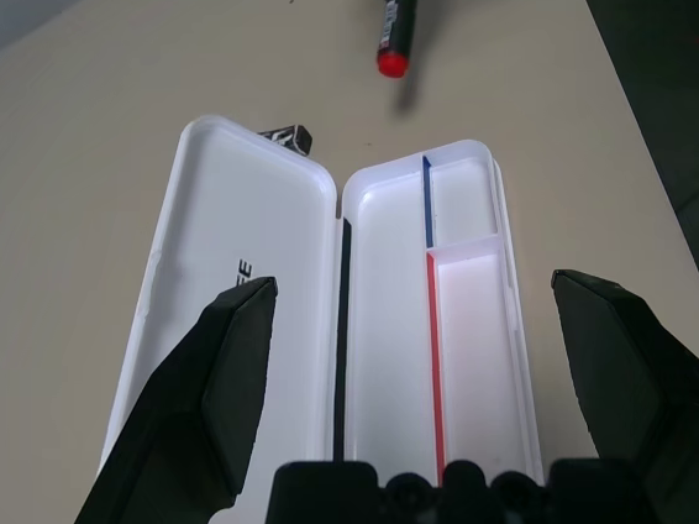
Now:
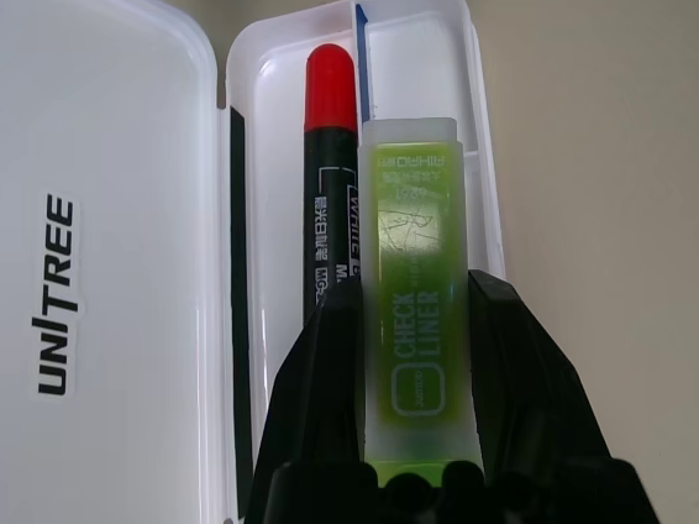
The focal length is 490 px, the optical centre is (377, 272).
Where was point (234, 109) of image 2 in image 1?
[345, 219]
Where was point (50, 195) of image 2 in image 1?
[241, 260]
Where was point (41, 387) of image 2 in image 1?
hidden
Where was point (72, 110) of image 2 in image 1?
[257, 215]
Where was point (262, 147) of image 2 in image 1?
[361, 242]
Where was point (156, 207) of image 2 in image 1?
[295, 273]
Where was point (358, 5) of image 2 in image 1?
[424, 156]
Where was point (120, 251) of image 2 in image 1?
hidden
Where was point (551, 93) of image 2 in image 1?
[549, 200]
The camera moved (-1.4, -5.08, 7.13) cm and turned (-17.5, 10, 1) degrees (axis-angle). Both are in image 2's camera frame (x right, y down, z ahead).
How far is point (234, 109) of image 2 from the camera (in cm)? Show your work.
Match in image 1: (345, 219)
Lens distortion: small
With the camera's turn undone = (345, 219) rotated by (17.5, -10, -1) degrees = (247, 54)
Shift in y = 54 − 109 = -55 px
Pixels from centre = 54 − 272 = -218 px
Depth = (focal length × move down − pixels from centre × move ahead) / shift = (490 × (-5.08) − (-218) × 7.13) / (-55) = (-2489.2 − (-1554.34)) / (-55) = -934.86 / (-55) = 17.0 cm
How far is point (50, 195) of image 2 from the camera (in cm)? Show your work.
Match in image 1: (241, 260)
Lens distortion: small
With the camera's turn undone = (241, 260) rotated by (17.5, -10, -1) degrees = (130, 101)
Shift in y = 101 − 195 = -94 px
Pixels from centre = 101 − 272 = -171 px
Depth = (focal length × move down − pixels from centre × move ahead) / shift = (490 × (-5.08) − (-171) × 7.13) / (-94) = (-2489.2 − (-1219.23)) / (-94) = -1269.97 / (-94) = 13.5 cm
